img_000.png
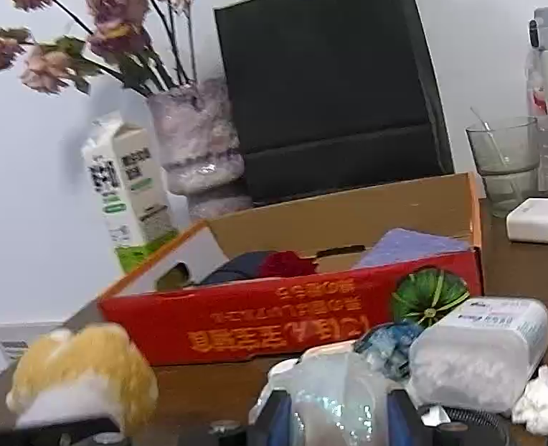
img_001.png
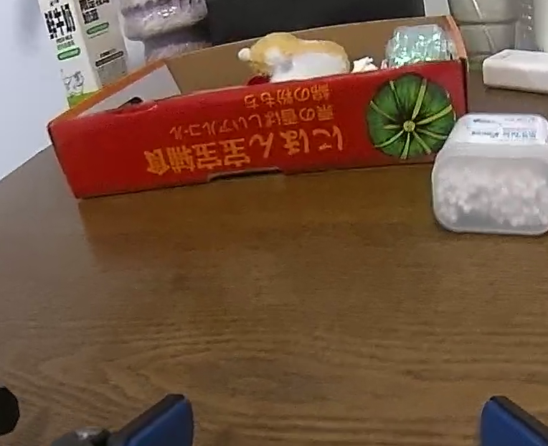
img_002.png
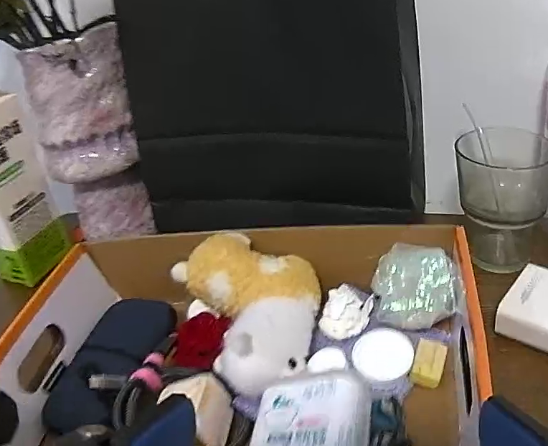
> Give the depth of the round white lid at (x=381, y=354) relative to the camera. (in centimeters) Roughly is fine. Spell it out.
thirty-four centimetres
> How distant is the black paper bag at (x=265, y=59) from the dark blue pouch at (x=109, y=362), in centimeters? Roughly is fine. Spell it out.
twenty-five centimetres
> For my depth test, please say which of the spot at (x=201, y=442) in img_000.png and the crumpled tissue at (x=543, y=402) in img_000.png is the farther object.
the crumpled tissue at (x=543, y=402) in img_000.png
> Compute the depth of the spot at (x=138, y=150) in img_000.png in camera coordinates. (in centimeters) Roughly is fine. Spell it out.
seventy-one centimetres
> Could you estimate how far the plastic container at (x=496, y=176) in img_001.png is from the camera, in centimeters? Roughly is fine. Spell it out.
twenty-five centimetres
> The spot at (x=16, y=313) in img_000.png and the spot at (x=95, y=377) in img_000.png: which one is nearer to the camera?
the spot at (x=95, y=377) in img_000.png
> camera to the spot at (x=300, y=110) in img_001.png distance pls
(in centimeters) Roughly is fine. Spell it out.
thirty-five centimetres
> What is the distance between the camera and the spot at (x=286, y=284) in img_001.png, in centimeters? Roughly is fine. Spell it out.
twenty-six centimetres
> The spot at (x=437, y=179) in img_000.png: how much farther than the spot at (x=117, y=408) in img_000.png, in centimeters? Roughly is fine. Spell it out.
thirty-one centimetres
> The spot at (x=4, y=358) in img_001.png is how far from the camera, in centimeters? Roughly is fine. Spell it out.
twenty-six centimetres
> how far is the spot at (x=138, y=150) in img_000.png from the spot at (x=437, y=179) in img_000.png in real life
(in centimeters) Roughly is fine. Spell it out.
forty centimetres
